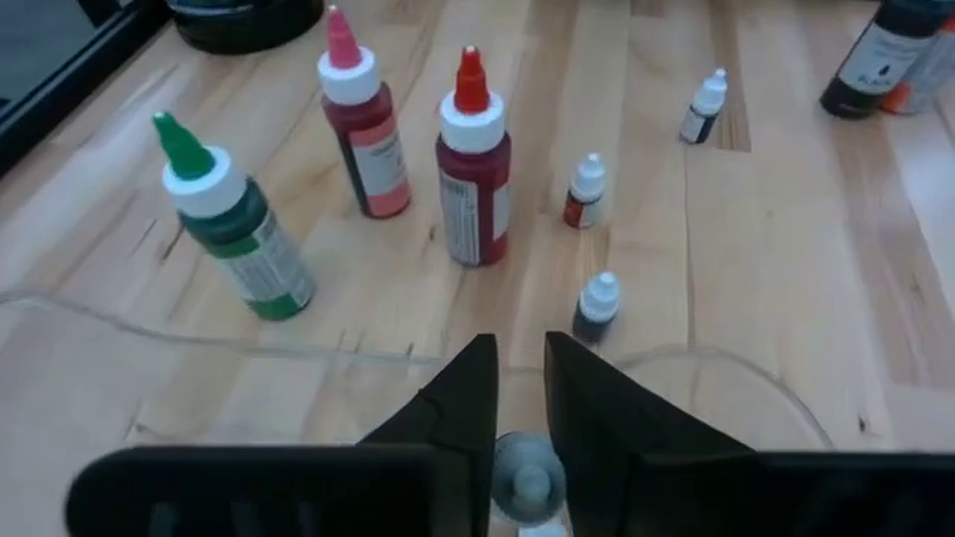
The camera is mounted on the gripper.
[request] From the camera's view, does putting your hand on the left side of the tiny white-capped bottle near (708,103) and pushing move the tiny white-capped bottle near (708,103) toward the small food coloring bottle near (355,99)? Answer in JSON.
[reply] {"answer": "no"}
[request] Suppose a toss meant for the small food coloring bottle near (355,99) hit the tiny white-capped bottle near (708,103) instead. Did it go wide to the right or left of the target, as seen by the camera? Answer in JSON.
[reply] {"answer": "right"}
